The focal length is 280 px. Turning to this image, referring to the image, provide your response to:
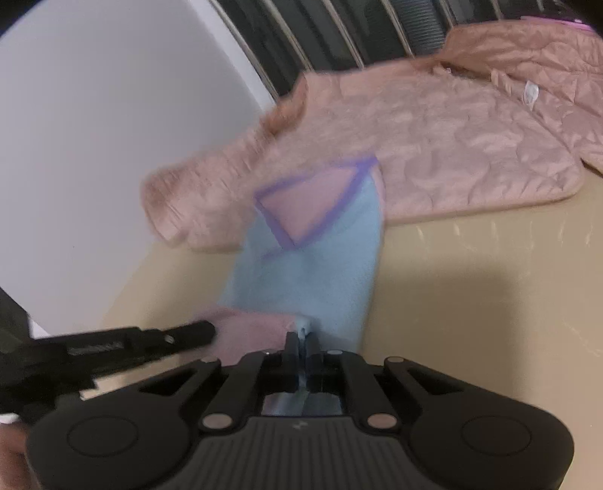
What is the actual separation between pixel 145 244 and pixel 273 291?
0.45 metres

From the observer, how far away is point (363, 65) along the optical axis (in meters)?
0.55

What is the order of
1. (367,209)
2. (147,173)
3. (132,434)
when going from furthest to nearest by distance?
(147,173) > (367,209) > (132,434)

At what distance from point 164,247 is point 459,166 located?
475 millimetres

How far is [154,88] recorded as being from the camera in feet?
1.68

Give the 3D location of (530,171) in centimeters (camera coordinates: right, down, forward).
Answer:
(19.9, -8.8, 16.8)

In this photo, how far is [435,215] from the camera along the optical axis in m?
0.20

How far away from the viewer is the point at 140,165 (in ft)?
1.68

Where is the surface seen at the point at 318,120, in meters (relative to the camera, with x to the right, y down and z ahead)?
(0.039, -0.313, 0.512)

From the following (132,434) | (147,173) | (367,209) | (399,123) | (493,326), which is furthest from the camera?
(147,173)

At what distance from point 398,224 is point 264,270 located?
12.0 centimetres

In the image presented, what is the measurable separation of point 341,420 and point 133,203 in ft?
1.98

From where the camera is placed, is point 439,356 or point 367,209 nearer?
point 439,356

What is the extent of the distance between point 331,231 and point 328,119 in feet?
1.21

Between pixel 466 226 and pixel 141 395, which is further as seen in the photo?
pixel 466 226

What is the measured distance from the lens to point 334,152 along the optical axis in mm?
362

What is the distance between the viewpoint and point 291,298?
0.665 ft

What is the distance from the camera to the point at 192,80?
0.60m

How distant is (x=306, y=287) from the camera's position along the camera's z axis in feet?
0.67

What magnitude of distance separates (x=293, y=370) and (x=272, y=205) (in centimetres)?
26.6

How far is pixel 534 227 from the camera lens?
147mm

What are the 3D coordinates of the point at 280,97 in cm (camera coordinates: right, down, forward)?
(-5.6, -51.3, 70.2)

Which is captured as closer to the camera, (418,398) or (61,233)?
(418,398)
